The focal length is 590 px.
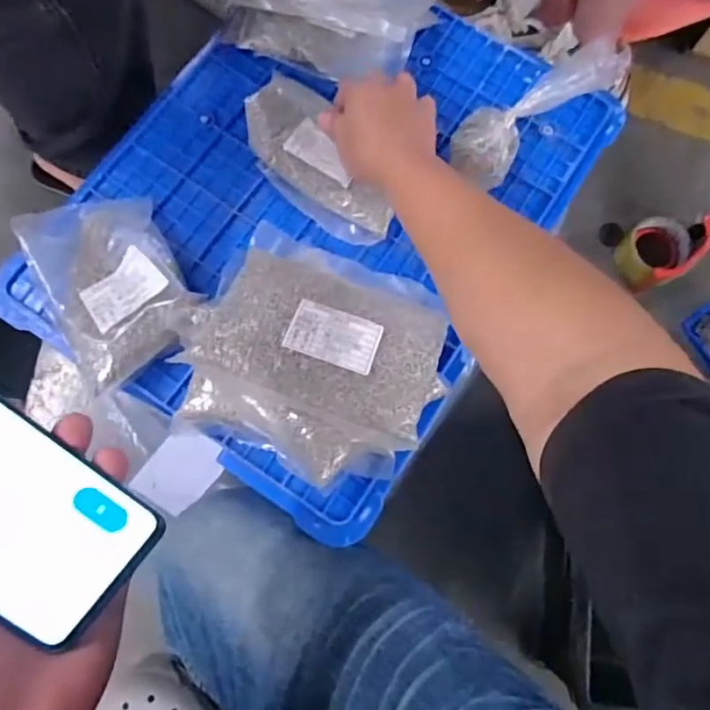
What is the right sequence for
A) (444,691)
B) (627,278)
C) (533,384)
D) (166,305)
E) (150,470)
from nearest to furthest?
(533,384), (444,691), (166,305), (150,470), (627,278)

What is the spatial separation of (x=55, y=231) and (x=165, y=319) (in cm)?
14.5

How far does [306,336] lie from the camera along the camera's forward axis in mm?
456

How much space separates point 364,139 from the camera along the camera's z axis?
0.492m

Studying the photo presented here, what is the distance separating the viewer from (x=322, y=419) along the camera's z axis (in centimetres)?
44.3

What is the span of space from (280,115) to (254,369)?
26.1cm

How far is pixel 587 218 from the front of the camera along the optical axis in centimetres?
86.2

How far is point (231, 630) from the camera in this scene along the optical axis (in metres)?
0.467

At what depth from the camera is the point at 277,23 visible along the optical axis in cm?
56.4

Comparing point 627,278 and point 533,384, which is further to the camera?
point 627,278

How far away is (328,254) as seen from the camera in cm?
54.0

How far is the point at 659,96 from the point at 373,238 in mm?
700

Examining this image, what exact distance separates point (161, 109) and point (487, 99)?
331 mm

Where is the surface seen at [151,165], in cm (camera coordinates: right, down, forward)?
(-19.8, -18.5, 57.4)

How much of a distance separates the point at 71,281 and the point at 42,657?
0.336 meters

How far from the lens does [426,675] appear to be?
43.0cm

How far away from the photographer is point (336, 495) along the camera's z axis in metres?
0.499

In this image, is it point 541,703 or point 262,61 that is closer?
point 541,703

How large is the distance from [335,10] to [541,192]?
26.0 cm

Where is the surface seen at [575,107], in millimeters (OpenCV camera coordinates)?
(225, -253, 592)

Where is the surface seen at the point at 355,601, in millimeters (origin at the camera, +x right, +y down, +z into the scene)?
(1, 195, 466)

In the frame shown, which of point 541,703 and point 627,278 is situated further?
point 627,278

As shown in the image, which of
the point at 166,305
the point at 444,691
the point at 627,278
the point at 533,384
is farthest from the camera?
the point at 627,278
